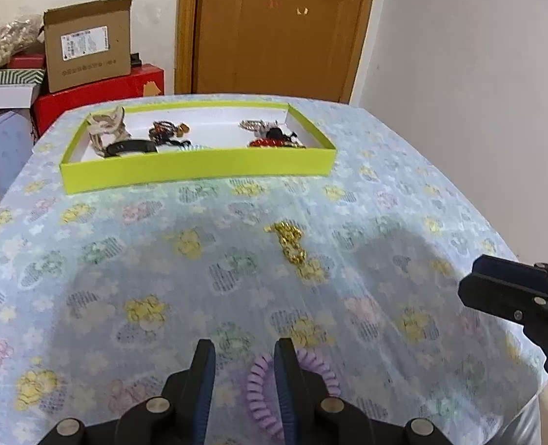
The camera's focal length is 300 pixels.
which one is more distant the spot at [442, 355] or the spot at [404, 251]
the spot at [404, 251]
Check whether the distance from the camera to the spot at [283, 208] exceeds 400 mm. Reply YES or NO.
NO
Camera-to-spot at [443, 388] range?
about 152 mm
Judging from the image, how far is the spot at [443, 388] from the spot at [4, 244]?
about 355 mm
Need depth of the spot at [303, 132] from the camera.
about 378 mm
